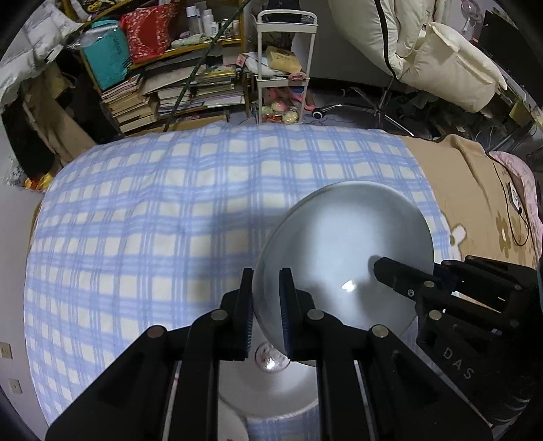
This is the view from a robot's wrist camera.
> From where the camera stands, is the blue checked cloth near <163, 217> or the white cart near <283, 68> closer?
It's the blue checked cloth.
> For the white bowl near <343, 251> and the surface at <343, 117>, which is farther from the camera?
The surface at <343, 117> is deeper.
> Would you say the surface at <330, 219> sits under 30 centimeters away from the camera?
Yep.
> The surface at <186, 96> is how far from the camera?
78 centimeters from the camera.
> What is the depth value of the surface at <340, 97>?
Somewhere near 104 centimeters.
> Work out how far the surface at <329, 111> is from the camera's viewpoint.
Roughly 99 centimeters from the viewpoint.
